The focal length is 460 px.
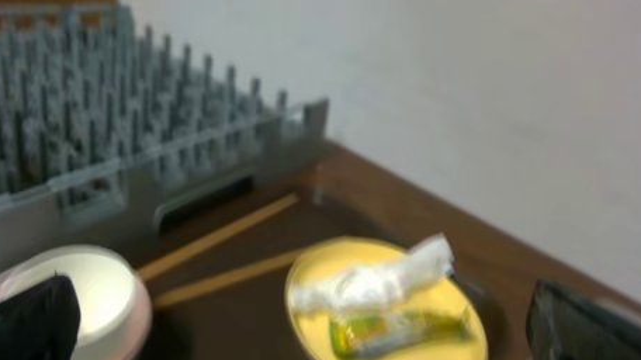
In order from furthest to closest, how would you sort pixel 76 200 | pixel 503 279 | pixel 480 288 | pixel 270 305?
pixel 503 279, pixel 480 288, pixel 270 305, pixel 76 200

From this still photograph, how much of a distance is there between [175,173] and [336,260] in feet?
0.618

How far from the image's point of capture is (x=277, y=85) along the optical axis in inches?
31.03

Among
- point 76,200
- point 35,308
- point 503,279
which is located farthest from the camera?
point 503,279

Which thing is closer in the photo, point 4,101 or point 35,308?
point 35,308

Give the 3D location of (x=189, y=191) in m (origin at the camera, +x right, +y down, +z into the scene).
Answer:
(-0.141, 0.012, 0.483)

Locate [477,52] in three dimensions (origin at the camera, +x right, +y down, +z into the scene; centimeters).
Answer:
(19.9, -16.3, 58.1)

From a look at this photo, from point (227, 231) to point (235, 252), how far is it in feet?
0.111

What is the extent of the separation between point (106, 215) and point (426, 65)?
446mm

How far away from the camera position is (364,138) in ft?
2.352

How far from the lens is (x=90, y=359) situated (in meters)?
0.280

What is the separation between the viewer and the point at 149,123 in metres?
0.636

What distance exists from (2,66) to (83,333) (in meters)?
0.616

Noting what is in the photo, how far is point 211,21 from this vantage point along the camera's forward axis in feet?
2.761

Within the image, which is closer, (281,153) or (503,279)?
(503,279)

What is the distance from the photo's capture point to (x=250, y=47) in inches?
31.47

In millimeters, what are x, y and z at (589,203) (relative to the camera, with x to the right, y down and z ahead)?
(318, 27, 558)

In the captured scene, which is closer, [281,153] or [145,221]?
[145,221]

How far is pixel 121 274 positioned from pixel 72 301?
8.92 inches

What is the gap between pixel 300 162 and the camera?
2.120 feet

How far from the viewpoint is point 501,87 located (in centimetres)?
57.7

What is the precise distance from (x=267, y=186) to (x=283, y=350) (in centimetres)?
24.4

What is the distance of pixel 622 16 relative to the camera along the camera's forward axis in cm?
48.5
